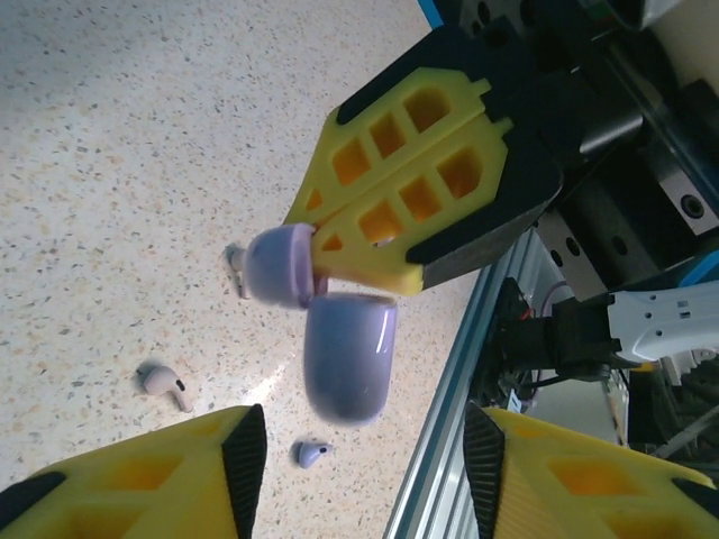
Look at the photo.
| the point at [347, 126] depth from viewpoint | 11.6 cm |
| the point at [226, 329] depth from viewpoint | 27.9 cm |
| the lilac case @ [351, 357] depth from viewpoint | 9.6 cm |
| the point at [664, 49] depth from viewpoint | 10.3 cm |
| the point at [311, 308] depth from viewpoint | 10.0 cm |
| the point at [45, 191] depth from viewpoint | 21.9 cm |
